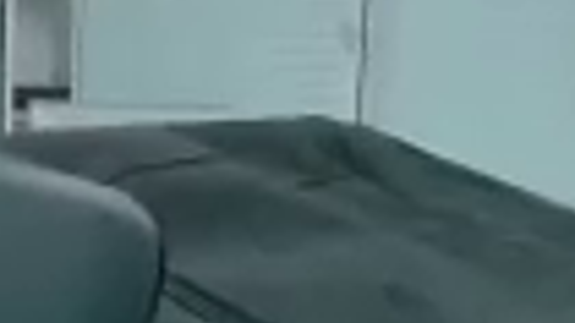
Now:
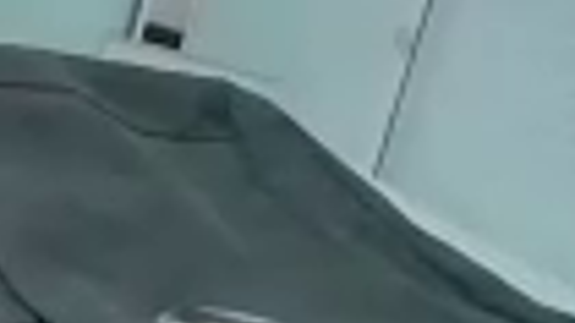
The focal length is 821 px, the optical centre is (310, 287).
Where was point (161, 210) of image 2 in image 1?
[403, 262]
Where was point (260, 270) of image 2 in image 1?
[522, 298]
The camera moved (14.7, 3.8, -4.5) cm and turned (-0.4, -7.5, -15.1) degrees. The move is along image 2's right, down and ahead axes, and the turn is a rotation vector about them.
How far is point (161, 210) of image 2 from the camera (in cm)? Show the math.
In image 1: (403, 262)
Lens distortion: small
Corrected for the turn = (403, 262) rotated by (0.4, 7.5, 15.1) degrees = (517, 296)
Shift in x = 517 − 161 = 356 px
Pixels from centre = 517 − 310 = 207 px
Depth = (focal length × move right − pixels from centre × move ahead) / shift = (821 × 14.7 − 207 × (-4.5)) / 356 = (12068.7 − (-931.5)) / 356 = 13000.2 / 356 = 36.5 cm
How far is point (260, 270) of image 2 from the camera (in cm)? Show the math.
In image 1: (522, 298)
Lens distortion: small
Corrected for the turn = (522, 298) rotated by (0.4, 7.5, 15.1) degrees = (630, 364)
Shift in x = 630 − 260 = 370 px
Pixels from centre = 630 − 310 = 320 px
Depth = (focal length × move right − pixels from centre × move ahead) / shift = (821 × 14.7 − 320 × (-4.5)) / 370 = (12068.7 − (-1440)) / 370 = 13508.7 / 370 = 36.5 cm
